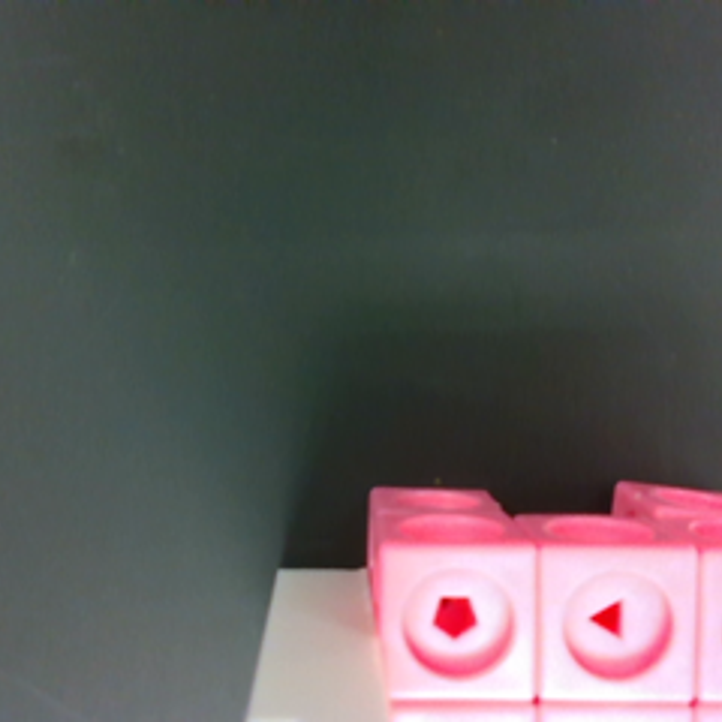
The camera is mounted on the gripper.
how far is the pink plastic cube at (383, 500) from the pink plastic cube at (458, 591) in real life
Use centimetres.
2.8 cm
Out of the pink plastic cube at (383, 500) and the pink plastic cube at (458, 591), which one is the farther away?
the pink plastic cube at (383, 500)
